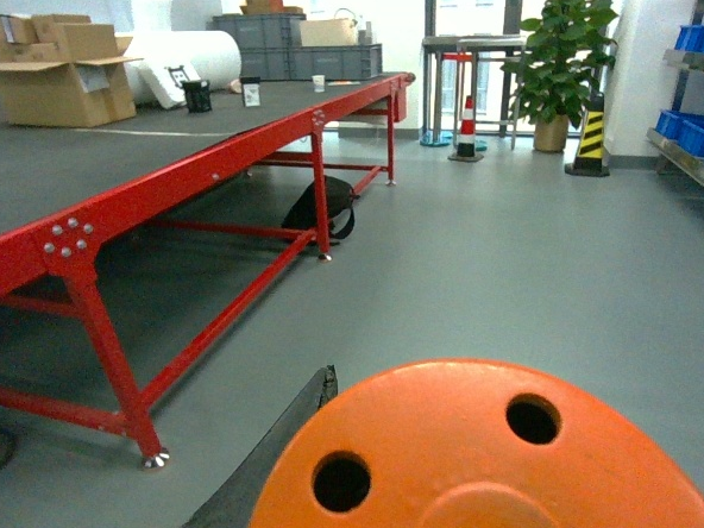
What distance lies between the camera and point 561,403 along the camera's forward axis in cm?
8.4

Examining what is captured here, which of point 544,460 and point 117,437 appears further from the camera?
point 117,437

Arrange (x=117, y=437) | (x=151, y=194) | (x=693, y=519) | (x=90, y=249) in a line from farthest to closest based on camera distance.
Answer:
(x=117, y=437)
(x=151, y=194)
(x=90, y=249)
(x=693, y=519)

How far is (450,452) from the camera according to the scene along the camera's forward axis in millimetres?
79

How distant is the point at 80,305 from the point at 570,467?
48.59 inches

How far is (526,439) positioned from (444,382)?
19mm

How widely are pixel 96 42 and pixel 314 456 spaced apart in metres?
2.320

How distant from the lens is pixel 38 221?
100.7 centimetres

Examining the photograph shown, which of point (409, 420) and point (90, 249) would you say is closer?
point (409, 420)

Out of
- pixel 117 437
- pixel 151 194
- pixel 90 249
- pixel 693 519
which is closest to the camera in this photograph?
pixel 693 519

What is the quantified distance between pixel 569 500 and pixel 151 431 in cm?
149.1

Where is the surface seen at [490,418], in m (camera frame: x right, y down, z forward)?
(0.024, 0.027, 0.083)

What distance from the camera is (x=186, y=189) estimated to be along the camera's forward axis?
141.0 centimetres

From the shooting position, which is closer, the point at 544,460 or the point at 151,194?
the point at 544,460

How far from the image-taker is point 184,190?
1.405 m

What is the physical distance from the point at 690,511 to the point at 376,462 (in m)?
0.049

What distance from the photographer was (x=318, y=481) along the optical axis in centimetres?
8.2

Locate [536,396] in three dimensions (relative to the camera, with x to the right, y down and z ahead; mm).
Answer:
(34, 24, 86)

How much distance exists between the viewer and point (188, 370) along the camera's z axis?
182.0 centimetres

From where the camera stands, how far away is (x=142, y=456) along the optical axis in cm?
144.2

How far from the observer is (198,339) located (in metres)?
1.750

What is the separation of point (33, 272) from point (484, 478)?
3.680 ft

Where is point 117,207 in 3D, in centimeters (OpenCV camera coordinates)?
(-56.8, -13.7, 117.0)
